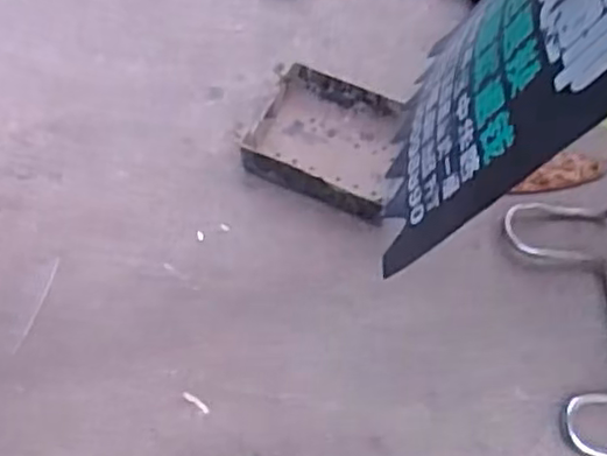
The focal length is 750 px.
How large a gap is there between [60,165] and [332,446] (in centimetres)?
40.3

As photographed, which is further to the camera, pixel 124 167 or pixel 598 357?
pixel 124 167

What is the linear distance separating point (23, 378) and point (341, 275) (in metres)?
0.31

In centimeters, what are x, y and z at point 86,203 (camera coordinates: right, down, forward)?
(-22.0, -2.4, 75.5)

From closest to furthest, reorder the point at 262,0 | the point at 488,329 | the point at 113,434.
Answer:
the point at 113,434
the point at 488,329
the point at 262,0

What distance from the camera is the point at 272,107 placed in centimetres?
81.0

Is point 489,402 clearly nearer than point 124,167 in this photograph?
Yes

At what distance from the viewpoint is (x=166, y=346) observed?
0.68 meters

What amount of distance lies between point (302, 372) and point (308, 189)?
19.2 centimetres

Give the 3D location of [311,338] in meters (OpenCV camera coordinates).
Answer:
(0.007, 0.103, 0.690)

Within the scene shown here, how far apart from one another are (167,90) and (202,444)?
0.40 m

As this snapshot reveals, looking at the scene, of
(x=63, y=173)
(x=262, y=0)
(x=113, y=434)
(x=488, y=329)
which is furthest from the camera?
(x=262, y=0)

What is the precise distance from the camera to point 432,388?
2.181 ft

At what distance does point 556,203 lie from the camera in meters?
0.77

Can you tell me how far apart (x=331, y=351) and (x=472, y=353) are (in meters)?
0.13

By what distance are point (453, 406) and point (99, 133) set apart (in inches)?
17.88

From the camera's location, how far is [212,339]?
683mm

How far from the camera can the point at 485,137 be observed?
0.39m

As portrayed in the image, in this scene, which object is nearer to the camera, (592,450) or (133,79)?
(592,450)

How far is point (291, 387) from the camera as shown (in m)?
0.66

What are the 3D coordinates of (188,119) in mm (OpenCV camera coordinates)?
(-125, -115, 813)

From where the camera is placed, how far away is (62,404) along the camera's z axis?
64.0cm

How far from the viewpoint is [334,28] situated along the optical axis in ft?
2.87
